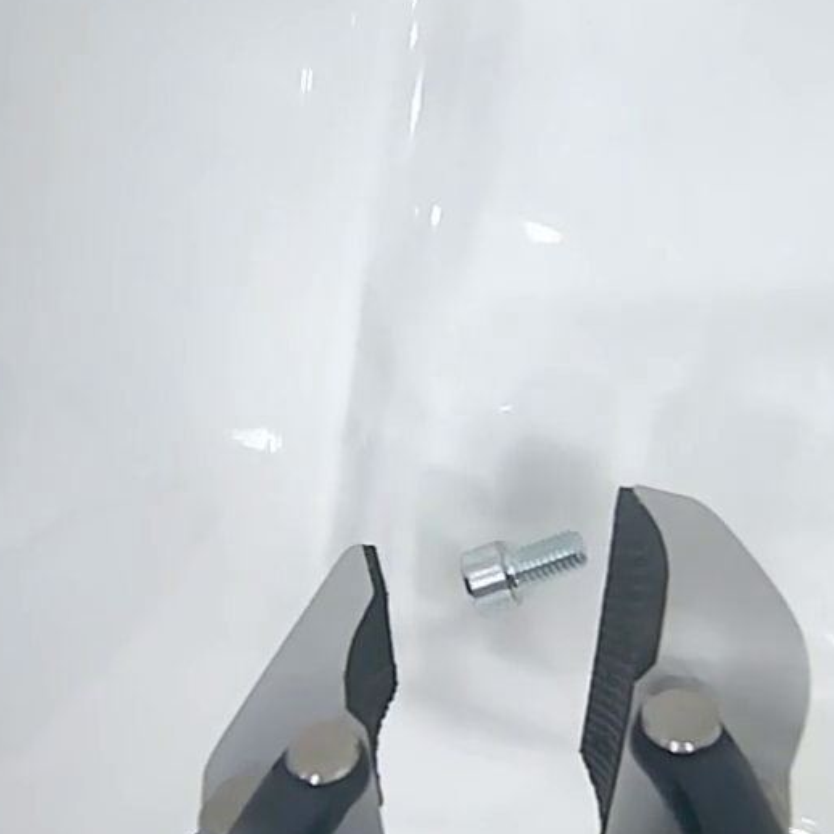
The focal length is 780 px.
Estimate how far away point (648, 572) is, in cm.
10.4
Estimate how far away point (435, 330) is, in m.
0.133
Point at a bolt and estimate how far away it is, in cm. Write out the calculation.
Location: (522, 573)
Endpoints: (462, 582), (585, 549)
Apparent span = √((585 - 462)² + (582 - 549)²) = 127 px
True span ≈ 2.4 cm
Distance from the camera = focal length × true span / apparent span = 780 × 2.4 / 127 = 14.7 cm
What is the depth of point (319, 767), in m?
0.083
